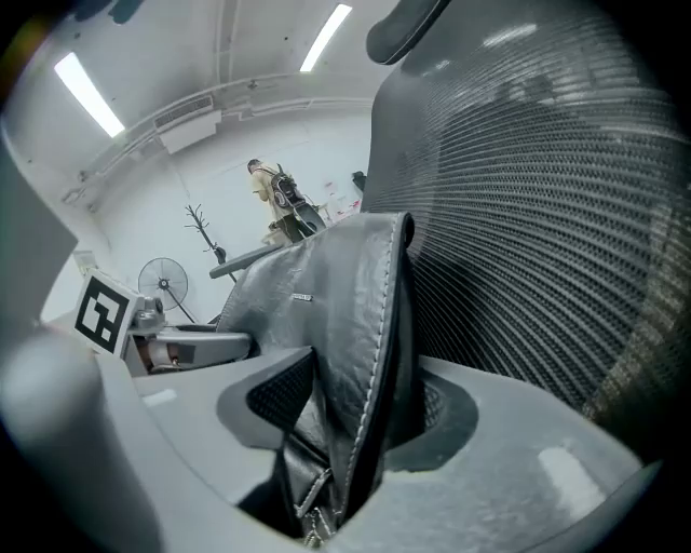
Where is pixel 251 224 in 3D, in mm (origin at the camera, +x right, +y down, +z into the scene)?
(-1604, -828, 2453)

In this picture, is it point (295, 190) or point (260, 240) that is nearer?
point (295, 190)

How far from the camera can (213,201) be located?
2082mm

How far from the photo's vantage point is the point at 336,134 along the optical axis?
3.02 metres

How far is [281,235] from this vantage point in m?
1.94

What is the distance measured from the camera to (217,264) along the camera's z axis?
2226 millimetres

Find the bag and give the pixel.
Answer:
(346, 313)

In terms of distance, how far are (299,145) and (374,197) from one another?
3524mm

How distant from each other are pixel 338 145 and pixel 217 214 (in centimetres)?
283.9

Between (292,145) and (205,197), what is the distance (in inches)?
72.66

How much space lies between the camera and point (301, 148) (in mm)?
2707

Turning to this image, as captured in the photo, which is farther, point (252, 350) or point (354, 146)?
point (354, 146)

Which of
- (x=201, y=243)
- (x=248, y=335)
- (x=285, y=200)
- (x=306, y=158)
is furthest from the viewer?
(x=306, y=158)

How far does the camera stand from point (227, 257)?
2306 mm

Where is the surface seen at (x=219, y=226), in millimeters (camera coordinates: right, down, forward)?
(-2045, -761, 2192)

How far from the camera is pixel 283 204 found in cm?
154.5

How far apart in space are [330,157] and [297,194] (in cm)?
208.4

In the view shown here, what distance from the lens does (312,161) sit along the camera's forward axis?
9.350 ft
